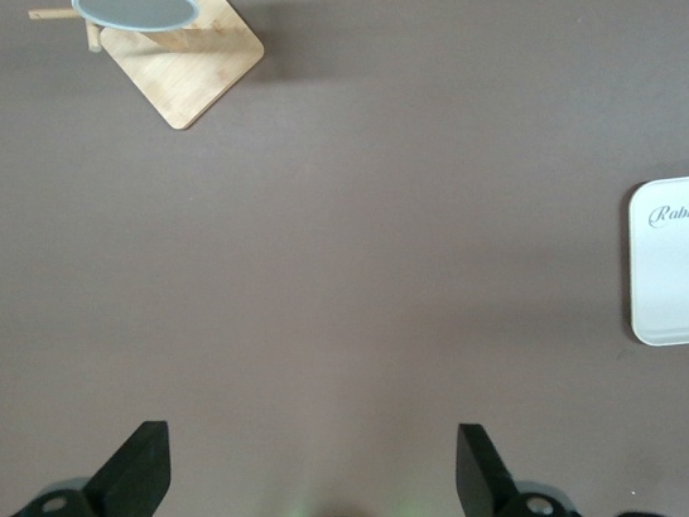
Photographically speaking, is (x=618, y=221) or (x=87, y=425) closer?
(x=618, y=221)

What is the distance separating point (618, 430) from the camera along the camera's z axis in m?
0.68

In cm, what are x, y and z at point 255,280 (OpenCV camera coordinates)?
(-12.3, 3.1, 67.9)

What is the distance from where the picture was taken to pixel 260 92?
2.092 ft

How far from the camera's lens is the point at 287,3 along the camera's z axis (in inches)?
24.35

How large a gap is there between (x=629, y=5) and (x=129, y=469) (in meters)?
0.72

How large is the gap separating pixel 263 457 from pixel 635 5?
0.78m

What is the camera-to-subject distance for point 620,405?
0.68 m

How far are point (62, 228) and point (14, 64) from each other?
0.23 m

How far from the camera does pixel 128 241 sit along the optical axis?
0.68 m

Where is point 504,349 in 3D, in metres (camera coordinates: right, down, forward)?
(0.220, 0.127, 0.673)

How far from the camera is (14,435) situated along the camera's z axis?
74.1 centimetres

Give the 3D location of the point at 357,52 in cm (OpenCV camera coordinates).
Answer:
(1.7, -26.2, 62.3)

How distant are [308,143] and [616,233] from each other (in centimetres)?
42.1

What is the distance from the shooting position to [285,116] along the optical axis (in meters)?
0.64

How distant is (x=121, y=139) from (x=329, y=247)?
317 millimetres

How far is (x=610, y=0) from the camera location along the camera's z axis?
0.59 metres

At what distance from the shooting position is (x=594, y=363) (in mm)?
668

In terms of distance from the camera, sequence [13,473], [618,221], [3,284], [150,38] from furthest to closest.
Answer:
[13,473] → [3,284] → [618,221] → [150,38]

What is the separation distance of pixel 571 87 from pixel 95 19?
0.53 metres

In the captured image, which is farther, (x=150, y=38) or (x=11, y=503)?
(x=11, y=503)

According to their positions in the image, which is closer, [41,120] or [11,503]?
[41,120]

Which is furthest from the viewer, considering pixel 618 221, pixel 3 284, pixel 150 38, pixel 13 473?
pixel 13 473
